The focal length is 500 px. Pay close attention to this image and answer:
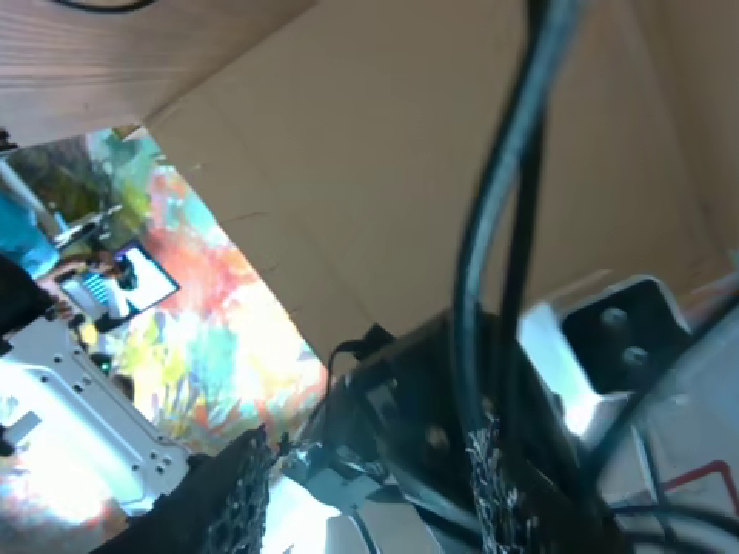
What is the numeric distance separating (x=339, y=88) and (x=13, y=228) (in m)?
1.103

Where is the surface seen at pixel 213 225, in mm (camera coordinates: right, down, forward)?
(-767, -253, 2474)

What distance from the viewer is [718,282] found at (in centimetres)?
94.5

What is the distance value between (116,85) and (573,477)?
631mm

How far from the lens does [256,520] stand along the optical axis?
0.085 m

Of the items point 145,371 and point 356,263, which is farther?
point 145,371

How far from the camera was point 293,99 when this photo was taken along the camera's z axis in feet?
2.755

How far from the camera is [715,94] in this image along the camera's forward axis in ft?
2.315

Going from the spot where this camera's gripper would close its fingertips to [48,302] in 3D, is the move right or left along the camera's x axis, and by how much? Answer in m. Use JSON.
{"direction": "left", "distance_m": 0.279}

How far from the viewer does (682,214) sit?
89.1 centimetres

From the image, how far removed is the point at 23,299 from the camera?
0.421 meters

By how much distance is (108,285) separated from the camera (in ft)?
7.180

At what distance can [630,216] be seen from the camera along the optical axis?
893 millimetres

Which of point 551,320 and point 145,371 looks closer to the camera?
point 551,320

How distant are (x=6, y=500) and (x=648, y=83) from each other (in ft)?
11.892

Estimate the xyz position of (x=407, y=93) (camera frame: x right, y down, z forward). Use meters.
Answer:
(0.063, -0.303, 0.822)

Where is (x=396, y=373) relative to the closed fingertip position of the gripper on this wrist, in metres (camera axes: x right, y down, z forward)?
(0.010, 0.004, 0.105)

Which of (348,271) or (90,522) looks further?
(90,522)

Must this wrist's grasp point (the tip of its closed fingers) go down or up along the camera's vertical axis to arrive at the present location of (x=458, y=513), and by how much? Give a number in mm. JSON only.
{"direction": "down", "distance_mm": 40}

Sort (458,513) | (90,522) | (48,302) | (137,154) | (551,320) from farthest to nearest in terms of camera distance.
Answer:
1. (90,522)
2. (137,154)
3. (48,302)
4. (551,320)
5. (458,513)

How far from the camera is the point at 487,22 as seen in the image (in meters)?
0.777

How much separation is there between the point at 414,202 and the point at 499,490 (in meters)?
0.827

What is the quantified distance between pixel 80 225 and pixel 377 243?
69.58 inches

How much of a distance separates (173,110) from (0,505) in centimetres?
311.4

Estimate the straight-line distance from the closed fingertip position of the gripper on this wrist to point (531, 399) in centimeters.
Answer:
8.7

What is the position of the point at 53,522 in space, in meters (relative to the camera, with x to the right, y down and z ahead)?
(-1.834, 1.426, 2.905)

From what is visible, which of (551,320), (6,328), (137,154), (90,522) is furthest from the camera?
(90,522)
